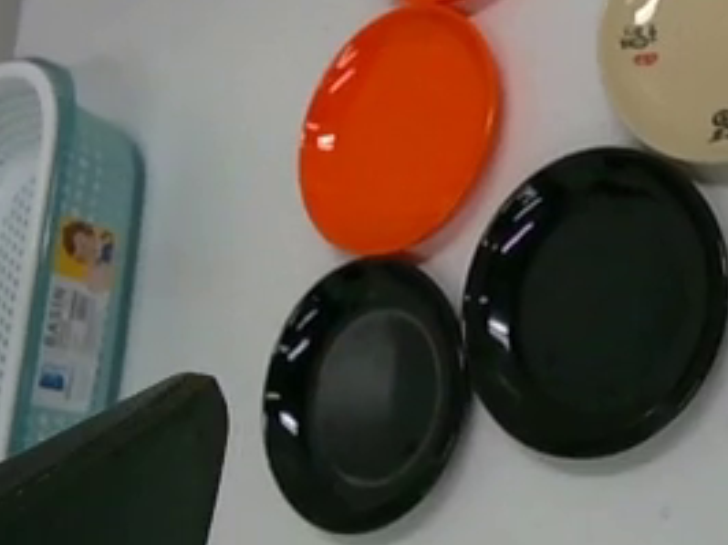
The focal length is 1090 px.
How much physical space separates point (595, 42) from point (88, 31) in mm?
502

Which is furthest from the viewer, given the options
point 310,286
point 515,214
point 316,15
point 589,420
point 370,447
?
point 316,15

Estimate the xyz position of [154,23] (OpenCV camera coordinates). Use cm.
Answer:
(-15.3, -18.7, 84.9)

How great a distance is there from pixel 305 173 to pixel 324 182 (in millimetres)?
15

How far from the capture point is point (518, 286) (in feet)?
1.770

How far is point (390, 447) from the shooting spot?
0.583m

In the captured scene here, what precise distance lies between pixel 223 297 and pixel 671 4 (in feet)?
1.132

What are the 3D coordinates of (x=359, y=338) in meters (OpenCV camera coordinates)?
(0.000, 0.036, 0.615)

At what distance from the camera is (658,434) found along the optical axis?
473mm

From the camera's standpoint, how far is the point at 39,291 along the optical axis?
0.715 m

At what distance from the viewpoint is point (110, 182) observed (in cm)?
77.6

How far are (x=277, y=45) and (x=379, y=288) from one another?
0.218 metres

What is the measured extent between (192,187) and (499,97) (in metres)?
0.265

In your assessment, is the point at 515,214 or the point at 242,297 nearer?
the point at 515,214

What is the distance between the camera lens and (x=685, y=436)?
46.4cm

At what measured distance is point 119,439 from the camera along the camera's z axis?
0.123m

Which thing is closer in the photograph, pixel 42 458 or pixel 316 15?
pixel 42 458

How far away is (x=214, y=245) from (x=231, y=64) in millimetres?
129

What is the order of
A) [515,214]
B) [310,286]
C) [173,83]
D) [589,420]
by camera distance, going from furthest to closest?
[173,83], [310,286], [515,214], [589,420]

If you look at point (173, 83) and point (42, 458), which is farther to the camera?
point (173, 83)

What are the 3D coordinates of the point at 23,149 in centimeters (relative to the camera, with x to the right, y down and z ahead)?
(-26.3, -9.8, 91.3)

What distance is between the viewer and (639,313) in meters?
0.488

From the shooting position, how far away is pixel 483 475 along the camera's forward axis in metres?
0.539
